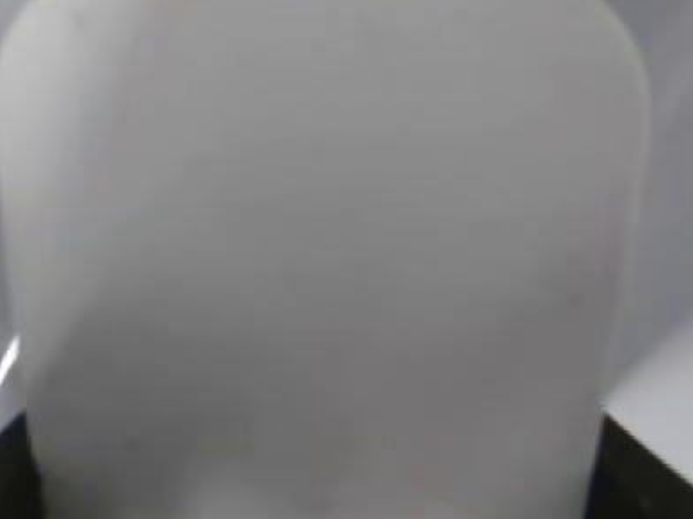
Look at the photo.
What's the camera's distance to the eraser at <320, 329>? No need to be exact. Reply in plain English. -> The eraser at <320, 329> has a depth from the camera of 86 mm.
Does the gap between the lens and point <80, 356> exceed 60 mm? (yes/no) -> Yes.
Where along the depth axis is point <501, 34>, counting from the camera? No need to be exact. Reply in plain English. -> In this image, the depth of point <501, 34> is roughly 79 mm.
